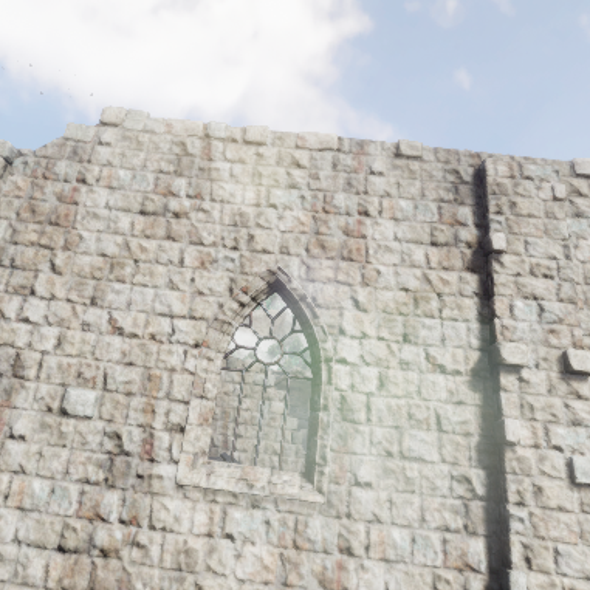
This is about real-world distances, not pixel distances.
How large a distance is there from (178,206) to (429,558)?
6421 mm

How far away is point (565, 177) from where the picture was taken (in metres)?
8.79

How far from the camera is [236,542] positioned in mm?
7157

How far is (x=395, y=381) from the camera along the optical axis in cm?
773

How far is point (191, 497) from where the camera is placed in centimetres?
731

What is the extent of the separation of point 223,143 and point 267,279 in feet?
9.02

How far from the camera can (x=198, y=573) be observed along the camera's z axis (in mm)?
7042

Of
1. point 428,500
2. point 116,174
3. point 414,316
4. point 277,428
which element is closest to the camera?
point 428,500

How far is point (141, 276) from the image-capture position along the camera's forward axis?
26.7 feet

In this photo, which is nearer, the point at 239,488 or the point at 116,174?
the point at 239,488

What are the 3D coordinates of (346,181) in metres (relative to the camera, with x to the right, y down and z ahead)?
(0.90, -2.04, 8.62)

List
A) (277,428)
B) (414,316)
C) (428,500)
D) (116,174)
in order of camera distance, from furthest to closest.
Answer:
(277,428) > (116,174) > (414,316) > (428,500)

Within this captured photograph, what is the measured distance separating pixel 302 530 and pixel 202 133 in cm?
664

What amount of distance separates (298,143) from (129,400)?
5146mm

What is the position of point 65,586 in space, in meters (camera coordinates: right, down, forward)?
(-3.01, 3.74, 7.00)

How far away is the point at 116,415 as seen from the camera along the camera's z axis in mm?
7565

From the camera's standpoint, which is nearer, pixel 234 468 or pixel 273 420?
pixel 234 468

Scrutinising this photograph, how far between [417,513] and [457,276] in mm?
3533

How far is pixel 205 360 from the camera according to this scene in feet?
25.8

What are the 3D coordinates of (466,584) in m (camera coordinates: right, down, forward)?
(2.22, 3.69, 7.01)

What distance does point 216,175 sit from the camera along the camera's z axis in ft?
28.4

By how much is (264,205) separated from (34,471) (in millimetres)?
5243
